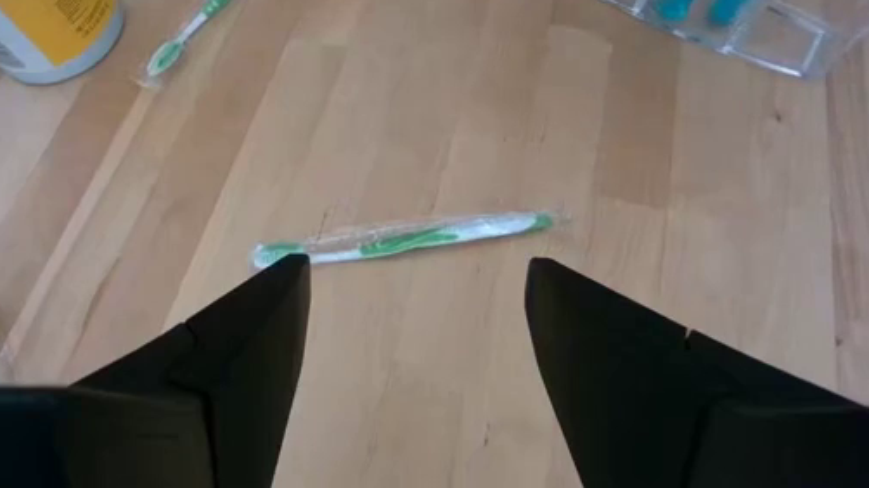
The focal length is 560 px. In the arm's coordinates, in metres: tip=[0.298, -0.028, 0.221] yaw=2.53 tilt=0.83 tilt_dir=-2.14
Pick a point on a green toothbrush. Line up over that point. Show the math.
Green toothbrush: pixel (402, 234)
Going straight down, the gripper lands at: (401, 406)
Gap right in the image ~ 0.003 m
Gap up in the image ~ 0.101 m
Image right, in the arm's axes = (cos(yaw), sin(yaw)) = (cos(2.53), sin(2.53)) = (-0.819, 0.574)
Image up, in the arm's axes = (-sin(yaw), cos(yaw)) = (-0.574, -0.819)
Move = gap right * image right + gap up * image up = 0.003 * (-0.819, 0.574) + 0.101 * (-0.574, -0.819) = (-0.060, -0.081) m
Target = tip + move = (0.298, -0.028) + (-0.060, -0.081) = (0.238, -0.109) m
Length of the move = sqrt((-0.060)**2 + (-0.081)**2) = 0.101 m
Lined up before the move (within 0.02 m)? 0.101 >= 0.02, so no
